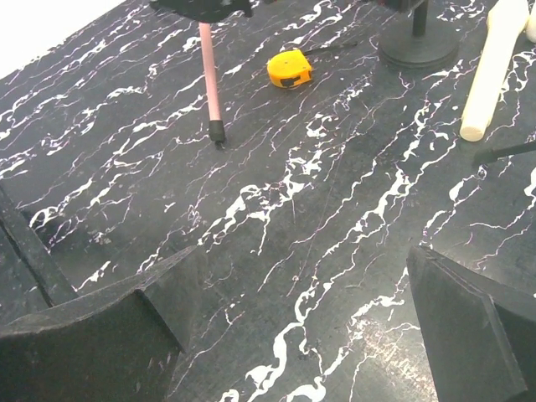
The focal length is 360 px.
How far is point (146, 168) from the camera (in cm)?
46.9
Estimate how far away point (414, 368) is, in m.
0.297
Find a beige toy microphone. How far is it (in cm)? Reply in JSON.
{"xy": [476, 108], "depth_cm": 40.0}
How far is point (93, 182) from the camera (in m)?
0.471
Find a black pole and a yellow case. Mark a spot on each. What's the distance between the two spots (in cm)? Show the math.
Black pole: at (415, 28), depth ~ 48.4 cm
Yellow case: at (289, 69), depth ~ 49.6 cm
Gap across the image ~ 17.8 cm
Depth gap = 49.6 - 48.4 = 1.2 cm
Total distance = sqrt(gap across the image**2 + depth gap**2) = sqrt(17.8**2 + 1.2**2) = 17.8 cm
